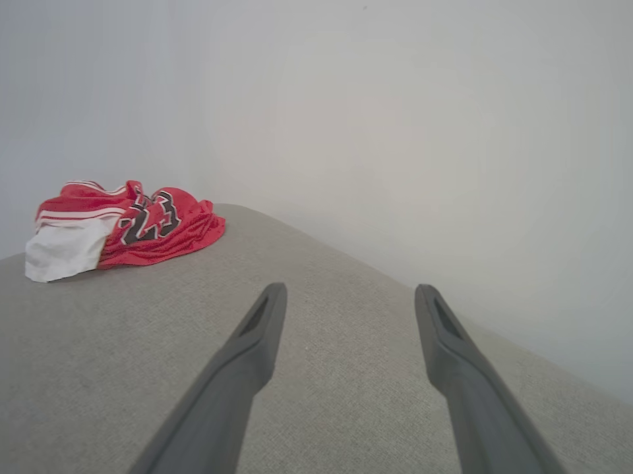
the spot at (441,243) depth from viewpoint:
51.7 centimeters
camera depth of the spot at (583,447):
25.0 centimeters
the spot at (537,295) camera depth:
44.6 centimeters
